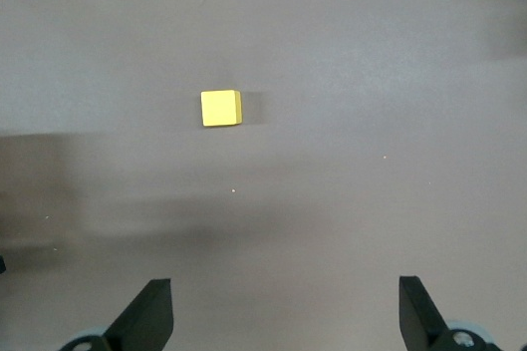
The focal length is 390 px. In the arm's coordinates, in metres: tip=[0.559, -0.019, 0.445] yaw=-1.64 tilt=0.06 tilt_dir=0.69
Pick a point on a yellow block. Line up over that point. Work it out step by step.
Yellow block: pixel (221, 105)
Where the gripper would land: (313, 161)
Gap right in the picture ≈ -0.130 m
Gap up in the picture ≈ 0.088 m
Picture right, in the arm's axes = (cos(yaw), sin(yaw)) = (cos(-1.64), sin(-1.64)) = (-0.069, -0.998)
Picture up, in the arm's axes = (-sin(yaw), cos(yaw)) = (0.998, -0.069)
Move = gap right * picture right + gap up * picture up = -0.130 * (-0.069, -0.998) + 0.088 * (0.998, -0.069) = (0.097, 0.124) m
New position = tip + move = (0.559, -0.019) + (0.097, 0.124) = (0.656, 0.105) m
Length of the move = sqrt(0.097^2 + 0.124^2) = 0.157 m
Lined up to begin with (within 0.02 m)? 0.157 >= 0.02, so no
